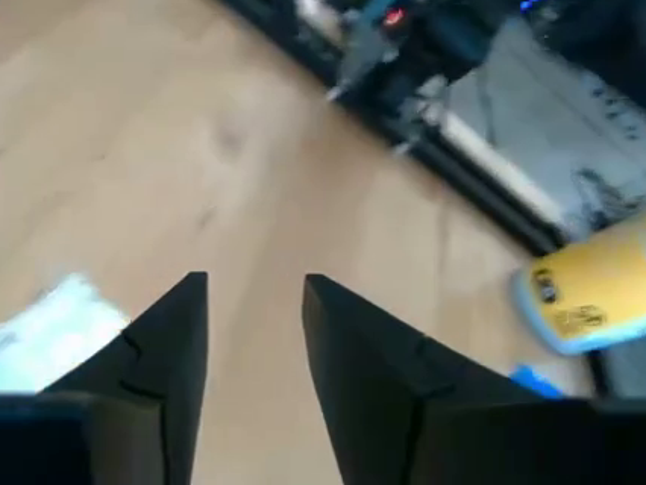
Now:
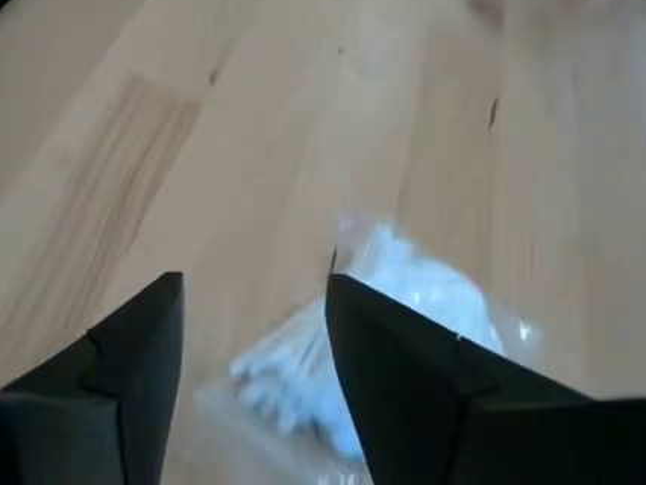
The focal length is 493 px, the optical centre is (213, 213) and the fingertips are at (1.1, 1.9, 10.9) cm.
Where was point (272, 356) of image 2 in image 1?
out of view
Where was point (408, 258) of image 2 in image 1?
[85, 298]
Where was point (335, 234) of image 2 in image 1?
[43, 277]
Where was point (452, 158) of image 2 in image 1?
[159, 243]
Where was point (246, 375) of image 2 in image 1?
out of view
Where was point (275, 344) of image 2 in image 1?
out of view
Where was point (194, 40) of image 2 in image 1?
out of view
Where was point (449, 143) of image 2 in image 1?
[161, 233]
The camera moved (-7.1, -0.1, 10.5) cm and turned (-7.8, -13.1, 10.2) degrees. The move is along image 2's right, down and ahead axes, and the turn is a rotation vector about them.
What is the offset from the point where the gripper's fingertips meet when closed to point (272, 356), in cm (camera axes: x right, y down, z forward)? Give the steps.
Match in image 1: out of view, so can't triangulate
Depth by eye ~ 15.2 cm
Right of the camera = (x - centre x) * depth / focal length = (272 - 213) * 15.2 / 493 = 1.8 cm
Down from the camera = (y - centre y) * depth / focal length = (356 - 213) * 15.2 / 493 = 4.4 cm
Offset = (right, down, depth) - fingertips = (1.8, 4.4, 15.2) - (1.1, 1.9, 10.9) = (0.7, 2.5, 4.3) cm
Between the fingers? no
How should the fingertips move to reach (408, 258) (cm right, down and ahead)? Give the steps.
Match in image 1: (85, 298)
Lens distortion: small
Corrected for the turn = (85, 298) rotated by (7.8, 13.1, -10.2) degrees = (211, 239)
Disparity in x = 211 - 408 = -197 px
Pixels from centre = 211 - 213 = -2 px
Depth = (focal length * move right - pixels from centre * move ahead) / disparity = (493 * (-7.1) - (-2) * 10.5) / (-197) = (-3500.3 - (-21)) / (-197) = -3479.3 / (-197) = 17.7 cm
Right of the camera = (x - centre x) * depth / focal length = (408 - 213) * 17.7 / 493 = 7.0 cm
Down from the camera = (y - centre y) * depth / focal length = (258 - 213) * 17.7 / 493 = 1.6 cm
Offset = (right, down, depth) - fingertips = (7.0, 1.6, 17.7) - (1.1, 1.9, 10.9) = (5.9, -0.3, 6.8) cm
Between the fingers? no
